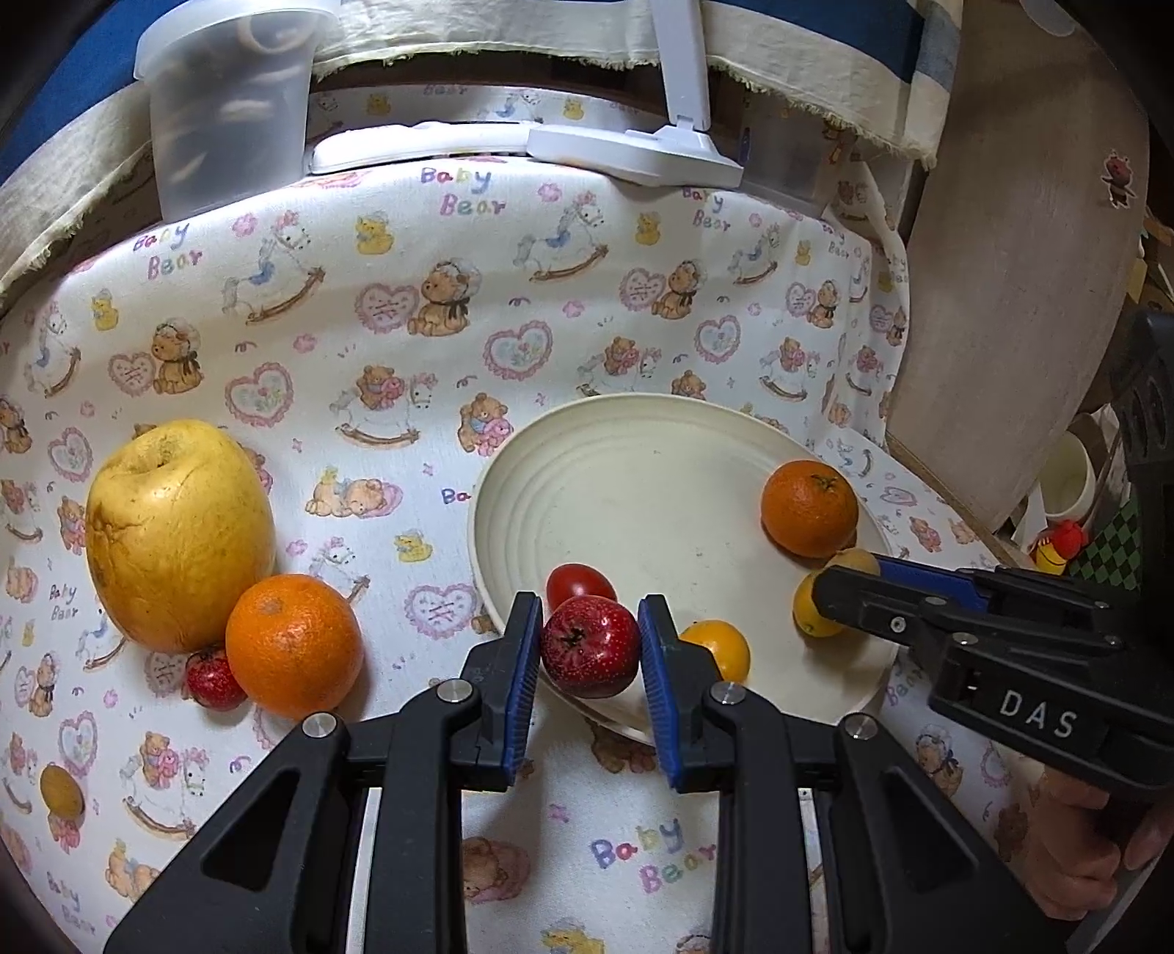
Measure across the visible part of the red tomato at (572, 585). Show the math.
True size ~ 2.2 cm
Opposite edges: (546, 591), (606, 578)
Size in pixels = sqrt((606 - 546)**2 + (591 - 578)**2) = 61 px
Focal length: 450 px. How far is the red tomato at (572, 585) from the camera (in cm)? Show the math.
Distance = focal length * true size / size in pixels = 450 * 2.2 / 61 = 16.2 cm
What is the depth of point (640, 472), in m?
0.232
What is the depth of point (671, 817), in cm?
11.8
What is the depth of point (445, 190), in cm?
15.0
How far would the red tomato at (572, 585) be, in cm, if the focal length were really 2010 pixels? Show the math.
Distance = focal length * true size / size in pixels = 2010 * 2.2 / 61 = 72.5 cm
